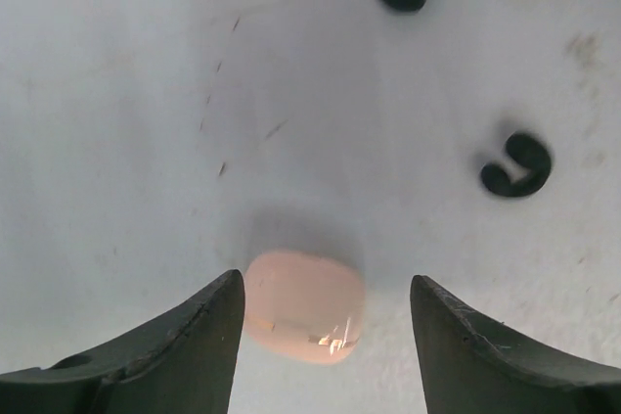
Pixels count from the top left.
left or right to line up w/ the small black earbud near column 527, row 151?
right
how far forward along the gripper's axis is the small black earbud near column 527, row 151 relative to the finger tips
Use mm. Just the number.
42
